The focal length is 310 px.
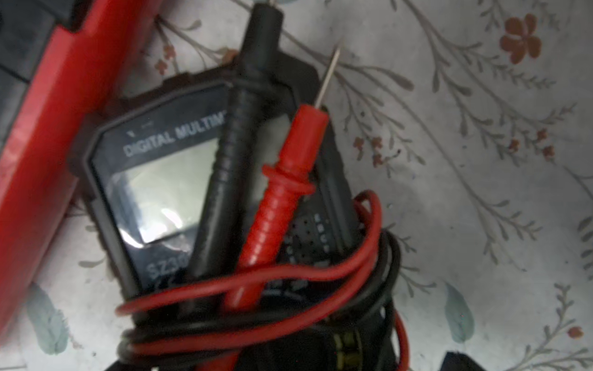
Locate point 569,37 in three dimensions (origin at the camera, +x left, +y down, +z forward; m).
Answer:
(-0.091, -0.046, 0.103)

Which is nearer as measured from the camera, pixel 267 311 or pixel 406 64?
pixel 267 311

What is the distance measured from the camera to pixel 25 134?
0.258 feet

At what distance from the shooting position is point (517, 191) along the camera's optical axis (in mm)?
114

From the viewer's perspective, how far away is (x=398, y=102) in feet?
0.348

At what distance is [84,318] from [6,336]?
0.030 meters

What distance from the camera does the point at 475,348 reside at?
12.7cm

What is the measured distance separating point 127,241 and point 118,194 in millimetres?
11

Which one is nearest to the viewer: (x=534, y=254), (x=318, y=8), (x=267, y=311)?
(x=267, y=311)

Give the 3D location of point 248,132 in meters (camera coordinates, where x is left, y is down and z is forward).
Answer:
(0.011, -0.011, 0.070)

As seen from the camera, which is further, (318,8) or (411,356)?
(411,356)

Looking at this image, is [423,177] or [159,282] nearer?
[159,282]

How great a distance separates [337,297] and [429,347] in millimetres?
81

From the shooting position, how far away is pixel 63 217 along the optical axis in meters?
0.109

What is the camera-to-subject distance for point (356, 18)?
10.0cm

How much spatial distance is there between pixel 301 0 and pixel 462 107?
63 millimetres

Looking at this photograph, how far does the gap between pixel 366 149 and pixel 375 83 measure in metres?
0.021

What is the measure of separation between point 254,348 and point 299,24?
0.090m

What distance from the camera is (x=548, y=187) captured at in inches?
4.48

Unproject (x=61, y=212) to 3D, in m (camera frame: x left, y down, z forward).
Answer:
(0.077, 0.008, 0.103)

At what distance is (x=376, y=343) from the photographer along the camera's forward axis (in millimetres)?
82

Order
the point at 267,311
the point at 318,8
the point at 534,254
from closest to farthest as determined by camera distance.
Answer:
the point at 267,311, the point at 318,8, the point at 534,254

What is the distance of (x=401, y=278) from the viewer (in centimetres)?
11.9
